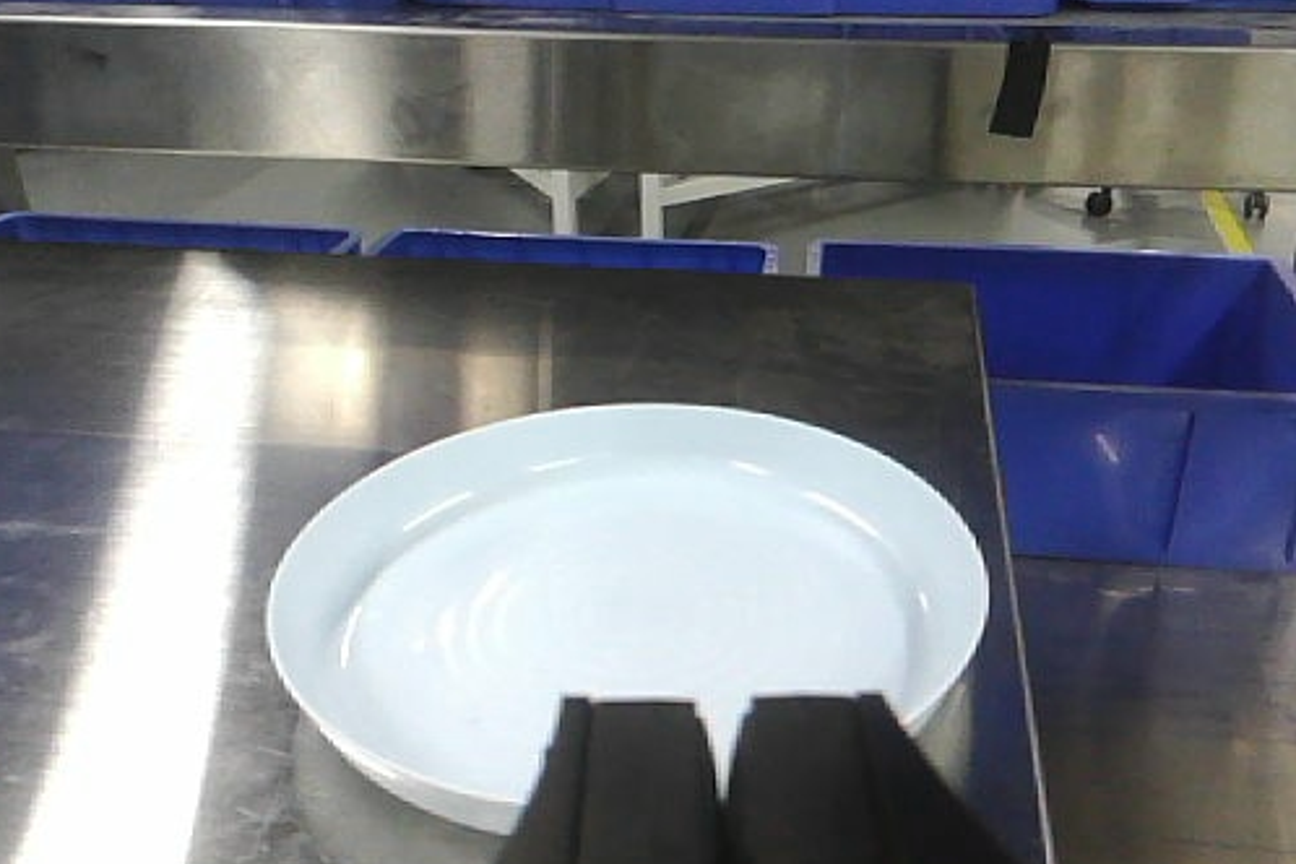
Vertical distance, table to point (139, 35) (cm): 9.9
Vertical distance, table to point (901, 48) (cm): 10.0
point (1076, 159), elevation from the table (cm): 5.6
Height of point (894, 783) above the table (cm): 13.5
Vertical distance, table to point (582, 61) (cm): 9.3
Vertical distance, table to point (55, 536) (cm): 0.0
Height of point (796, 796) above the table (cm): 13.5
